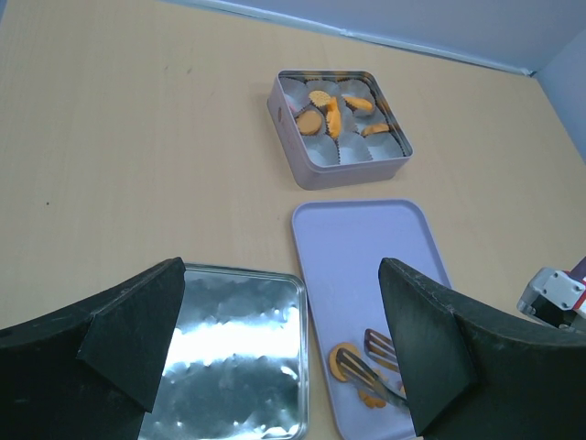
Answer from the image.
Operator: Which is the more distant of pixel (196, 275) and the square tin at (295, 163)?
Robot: the square tin at (295, 163)
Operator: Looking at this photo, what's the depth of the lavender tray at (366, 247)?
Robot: 50.4cm
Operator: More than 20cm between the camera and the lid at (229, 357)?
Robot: yes
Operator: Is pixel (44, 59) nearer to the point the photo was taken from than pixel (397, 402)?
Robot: no
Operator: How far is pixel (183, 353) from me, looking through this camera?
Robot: 37.6cm
